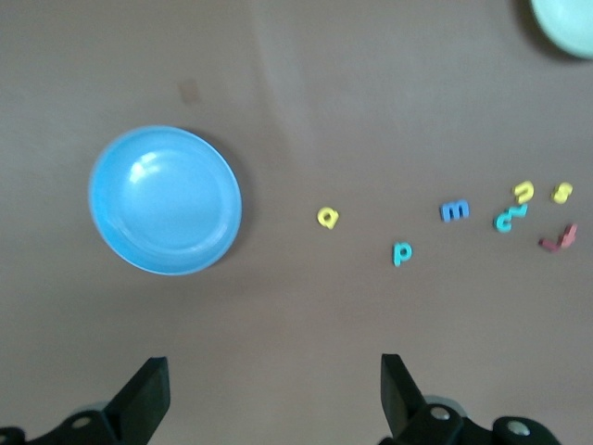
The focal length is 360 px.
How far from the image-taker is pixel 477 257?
523 mm

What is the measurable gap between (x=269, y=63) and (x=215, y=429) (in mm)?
568

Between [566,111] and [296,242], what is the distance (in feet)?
1.330

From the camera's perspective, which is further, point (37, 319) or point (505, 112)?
point (37, 319)

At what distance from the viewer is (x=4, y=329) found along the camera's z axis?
53.8 centimetres

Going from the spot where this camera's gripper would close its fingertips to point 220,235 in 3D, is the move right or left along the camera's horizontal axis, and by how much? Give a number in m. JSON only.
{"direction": "left", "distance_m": 0.099}

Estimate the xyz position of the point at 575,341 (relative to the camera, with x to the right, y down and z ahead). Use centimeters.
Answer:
(43.4, 18.1, 55.9)

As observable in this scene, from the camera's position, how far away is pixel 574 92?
18.57 inches

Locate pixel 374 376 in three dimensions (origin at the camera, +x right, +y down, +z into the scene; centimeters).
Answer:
(12.0, 23.9, 56.9)

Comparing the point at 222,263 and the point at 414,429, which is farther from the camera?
the point at 222,263

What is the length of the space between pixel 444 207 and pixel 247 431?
474 mm

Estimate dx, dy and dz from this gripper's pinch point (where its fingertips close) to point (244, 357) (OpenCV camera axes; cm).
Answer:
(-7.5, 14.1, 39.2)

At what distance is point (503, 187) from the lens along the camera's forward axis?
19.67 inches

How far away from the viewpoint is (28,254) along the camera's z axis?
1.677ft

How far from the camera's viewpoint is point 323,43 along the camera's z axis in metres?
0.452

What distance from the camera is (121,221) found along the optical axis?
0.492m

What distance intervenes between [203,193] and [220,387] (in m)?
0.311

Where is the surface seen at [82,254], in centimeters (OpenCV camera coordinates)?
(-31.1, 4.0, 51.3)

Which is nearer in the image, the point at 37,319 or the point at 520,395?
the point at 37,319

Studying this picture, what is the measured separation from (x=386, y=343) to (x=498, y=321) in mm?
175

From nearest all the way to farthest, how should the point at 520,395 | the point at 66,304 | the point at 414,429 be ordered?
the point at 414,429 < the point at 66,304 < the point at 520,395

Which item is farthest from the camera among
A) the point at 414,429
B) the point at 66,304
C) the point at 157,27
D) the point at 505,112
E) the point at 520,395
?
the point at 520,395

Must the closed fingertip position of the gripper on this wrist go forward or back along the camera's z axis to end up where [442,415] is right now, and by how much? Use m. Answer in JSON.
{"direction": "back", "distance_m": 0.063}

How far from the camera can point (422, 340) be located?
55.4 cm

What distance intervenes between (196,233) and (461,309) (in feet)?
1.342

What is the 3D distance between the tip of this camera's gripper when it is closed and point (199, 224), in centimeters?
36.5

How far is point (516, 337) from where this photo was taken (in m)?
0.556
